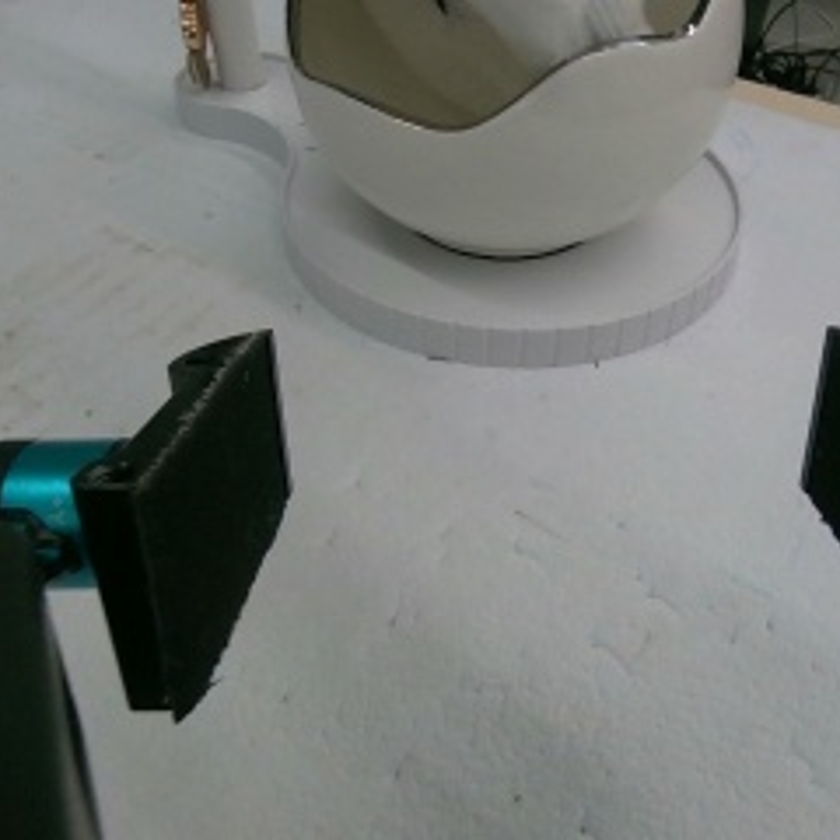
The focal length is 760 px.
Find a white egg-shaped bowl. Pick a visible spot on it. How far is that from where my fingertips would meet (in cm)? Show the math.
Where the fingertips would meet: at (545, 463), depth ≈ 11.2 cm
White egg-shaped bowl: at (516, 183), depth ≈ 20.0 cm
Ahead = object depth - fingertip depth = 20.0 - 11.2 = 8.8 cm
Right of the fingertips ≈ -0.1 cm
Down from the fingertips ≈ -6.8 cm
Straight-line distance = sqrt(ahead^2 + right^2 + down^2) = sqrt(8.8^2 + (-0.1)^2 + (-6.8)^2) = 11.1 cm
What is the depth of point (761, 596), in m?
0.18
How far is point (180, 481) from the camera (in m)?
0.08
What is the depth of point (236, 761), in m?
0.15
